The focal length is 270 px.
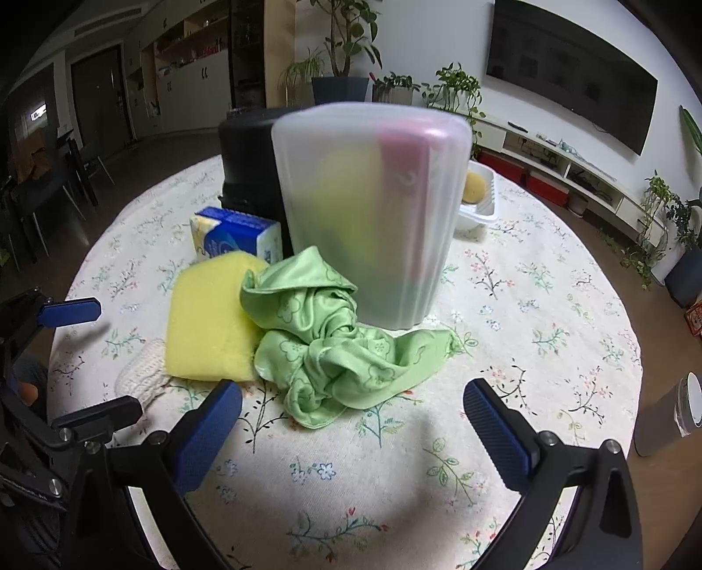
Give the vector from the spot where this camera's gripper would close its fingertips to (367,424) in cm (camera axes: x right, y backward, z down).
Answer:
(0.8, -0.5, 2.8)

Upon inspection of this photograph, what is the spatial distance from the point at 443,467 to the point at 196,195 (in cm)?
38.7

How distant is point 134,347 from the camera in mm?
152

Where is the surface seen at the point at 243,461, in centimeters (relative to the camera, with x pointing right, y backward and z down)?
(-5.7, -11.6, 8.3)

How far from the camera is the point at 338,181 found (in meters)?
0.117

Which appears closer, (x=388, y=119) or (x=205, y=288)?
(x=388, y=119)

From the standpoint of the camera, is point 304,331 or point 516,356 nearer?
point 304,331

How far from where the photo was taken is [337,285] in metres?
0.119

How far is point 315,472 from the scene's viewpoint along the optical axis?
0.116 meters

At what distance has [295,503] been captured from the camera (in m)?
0.104

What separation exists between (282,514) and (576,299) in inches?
11.89

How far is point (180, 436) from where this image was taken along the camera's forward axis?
0.214 feet

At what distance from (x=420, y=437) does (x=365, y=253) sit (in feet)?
0.339

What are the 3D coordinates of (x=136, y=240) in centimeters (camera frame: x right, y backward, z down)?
(-25.2, -23.4, -7.5)

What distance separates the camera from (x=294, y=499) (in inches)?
4.16

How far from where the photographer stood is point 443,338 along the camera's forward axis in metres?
0.150

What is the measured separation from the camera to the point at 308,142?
110 millimetres

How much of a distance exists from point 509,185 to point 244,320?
17.78 inches

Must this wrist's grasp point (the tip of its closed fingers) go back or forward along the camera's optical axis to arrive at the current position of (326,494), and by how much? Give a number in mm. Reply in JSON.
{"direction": "back", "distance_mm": 20}

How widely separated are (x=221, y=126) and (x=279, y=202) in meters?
0.075

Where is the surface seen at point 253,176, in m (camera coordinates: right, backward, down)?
(-0.067, -0.159, -0.087)

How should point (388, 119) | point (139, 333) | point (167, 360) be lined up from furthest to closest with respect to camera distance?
1. point (139, 333)
2. point (167, 360)
3. point (388, 119)

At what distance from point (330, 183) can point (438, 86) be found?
6.187 feet

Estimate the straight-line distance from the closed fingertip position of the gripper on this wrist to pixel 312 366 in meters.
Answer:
0.032

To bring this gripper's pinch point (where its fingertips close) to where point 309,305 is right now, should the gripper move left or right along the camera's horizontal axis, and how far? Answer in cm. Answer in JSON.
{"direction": "left", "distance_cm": 1.9}

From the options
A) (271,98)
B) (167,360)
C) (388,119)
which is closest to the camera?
(388,119)

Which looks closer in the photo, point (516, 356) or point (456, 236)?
point (516, 356)
